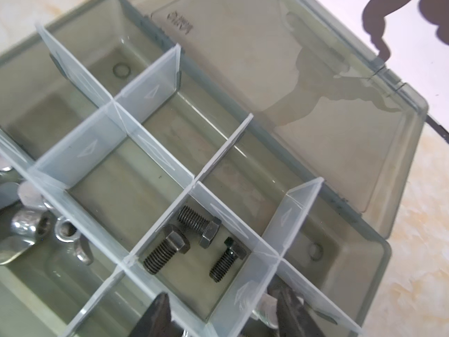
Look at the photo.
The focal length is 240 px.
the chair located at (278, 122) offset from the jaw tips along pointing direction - no chair in this image
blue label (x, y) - not in frame
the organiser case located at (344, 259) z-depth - 215 millimetres
